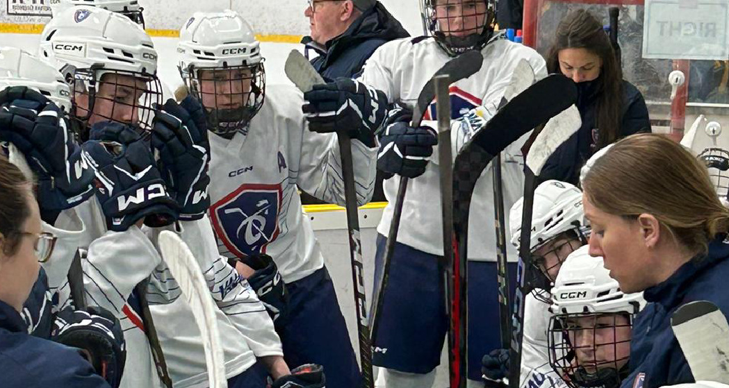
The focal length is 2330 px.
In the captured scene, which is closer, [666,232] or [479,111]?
[666,232]

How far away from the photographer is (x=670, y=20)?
8100mm

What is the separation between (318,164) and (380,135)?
383mm

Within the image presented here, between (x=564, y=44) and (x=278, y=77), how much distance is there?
10.7 meters

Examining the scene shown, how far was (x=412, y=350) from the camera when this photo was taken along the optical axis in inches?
230

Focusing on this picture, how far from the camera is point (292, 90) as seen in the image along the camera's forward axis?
17.3 feet

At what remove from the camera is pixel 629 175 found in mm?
3168

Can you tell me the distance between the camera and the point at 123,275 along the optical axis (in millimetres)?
3789

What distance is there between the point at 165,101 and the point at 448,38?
4.25 ft

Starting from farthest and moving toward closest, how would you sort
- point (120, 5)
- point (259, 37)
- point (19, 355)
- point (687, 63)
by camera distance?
point (259, 37) → point (687, 63) → point (120, 5) → point (19, 355)

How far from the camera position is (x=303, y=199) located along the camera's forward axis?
29.5 feet

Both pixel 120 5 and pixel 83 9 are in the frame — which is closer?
pixel 83 9

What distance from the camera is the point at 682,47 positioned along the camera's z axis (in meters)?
8.12

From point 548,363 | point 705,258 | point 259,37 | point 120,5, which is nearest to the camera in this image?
point 705,258

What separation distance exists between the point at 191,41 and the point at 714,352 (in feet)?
7.73

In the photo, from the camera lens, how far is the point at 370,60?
6.08 meters

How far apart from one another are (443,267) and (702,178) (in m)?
2.58

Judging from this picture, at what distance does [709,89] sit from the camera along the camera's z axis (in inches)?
324

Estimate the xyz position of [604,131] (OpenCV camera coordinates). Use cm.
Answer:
(64, -17, 621)

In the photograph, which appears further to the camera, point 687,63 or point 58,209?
point 687,63

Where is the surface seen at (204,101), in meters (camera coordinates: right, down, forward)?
(-0.33, -0.19, 4.83)

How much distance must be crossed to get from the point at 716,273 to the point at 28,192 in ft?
3.14

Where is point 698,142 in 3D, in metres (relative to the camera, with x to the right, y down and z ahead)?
(1.03, -0.16, 7.17)
